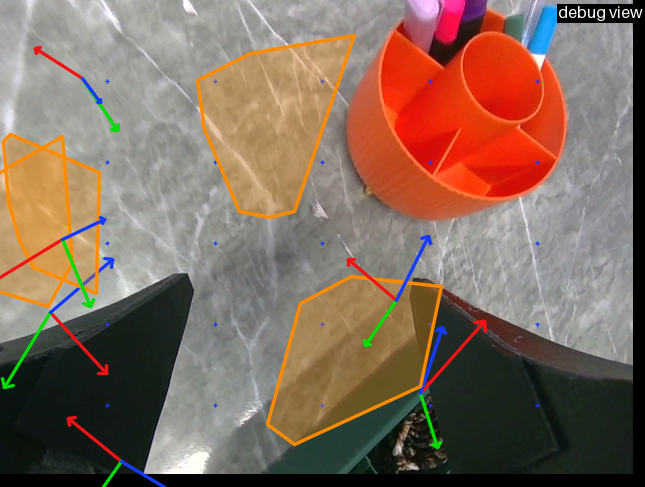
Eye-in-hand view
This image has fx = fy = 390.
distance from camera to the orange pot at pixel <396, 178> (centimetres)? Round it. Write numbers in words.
Twenty-seven centimetres.
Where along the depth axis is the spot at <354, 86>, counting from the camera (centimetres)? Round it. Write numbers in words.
Thirty-five centimetres.
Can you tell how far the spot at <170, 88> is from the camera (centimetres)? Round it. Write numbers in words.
Thirty centimetres.
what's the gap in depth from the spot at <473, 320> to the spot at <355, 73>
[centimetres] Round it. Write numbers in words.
Twenty-five centimetres.
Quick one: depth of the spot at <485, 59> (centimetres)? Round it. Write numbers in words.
Twenty-six centimetres.
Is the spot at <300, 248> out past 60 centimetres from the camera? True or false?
False.
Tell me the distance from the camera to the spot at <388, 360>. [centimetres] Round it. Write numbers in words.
Thirty-two centimetres.
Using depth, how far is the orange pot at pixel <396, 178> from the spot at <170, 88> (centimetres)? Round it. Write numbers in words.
Nineteen centimetres.
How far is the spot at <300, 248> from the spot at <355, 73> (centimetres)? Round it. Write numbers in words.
Seventeen centimetres.
